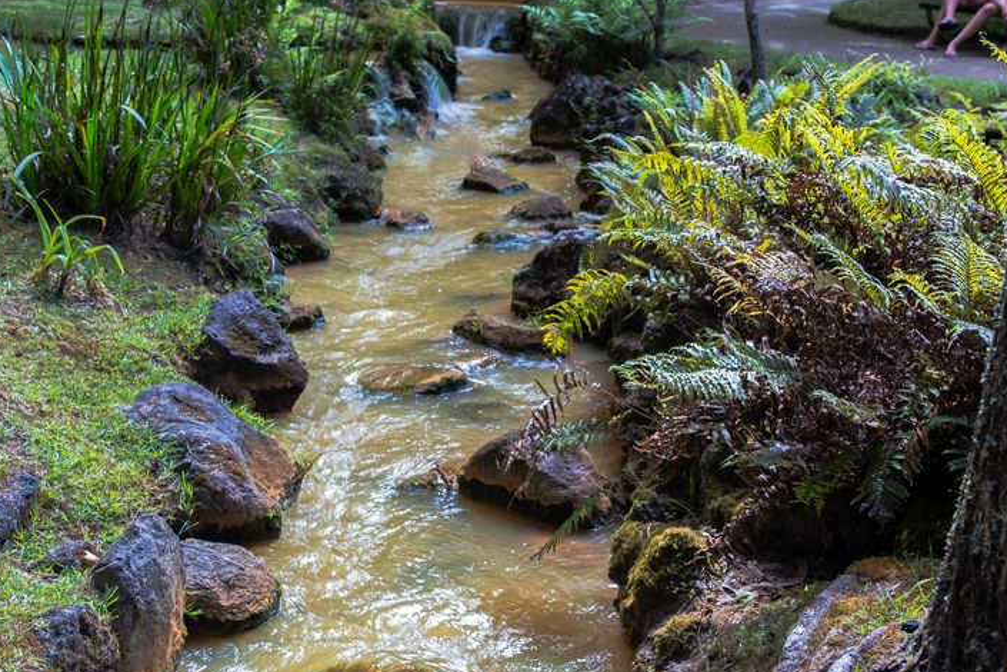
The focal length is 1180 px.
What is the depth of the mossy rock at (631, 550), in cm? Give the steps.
Edges: (660, 522), (614, 584)
Actual size ~ 27.1 cm
Size in the image = sqrt((660 - 614)**2 + (584 - 522)**2) = 77 px
Depth = focal length * actual size / size in the image = 1180 * 27.1 / 77 = 415.3 cm
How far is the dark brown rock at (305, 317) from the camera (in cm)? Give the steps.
Edges: (279, 320), (323, 311)
Actual size ~ 24.9 cm
Size in the image = sqrt((323 - 279)**2 + (320 - 311)**2) = 45 px
Depth = focal length * actual size / size in the image = 1180 * 24.9 / 45 = 652.9 cm
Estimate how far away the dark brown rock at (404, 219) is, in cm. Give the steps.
Edges: (381, 219), (431, 219)
Actual size ~ 36.8 cm
Size in the image = 431 - 381 = 50 px
Depth = focal length * actual size / size in the image = 1180 * 36.8 / 50 = 868.5 cm
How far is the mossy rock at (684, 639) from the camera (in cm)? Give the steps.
Edges: (655, 659), (707, 613)
Actual size ~ 20.1 cm
Size in the image = sqrt((707 - 655)**2 + (659 - 613)**2) = 69 px
Depth = focal length * actual size / size in the image = 1180 * 20.1 / 69 = 343.7 cm
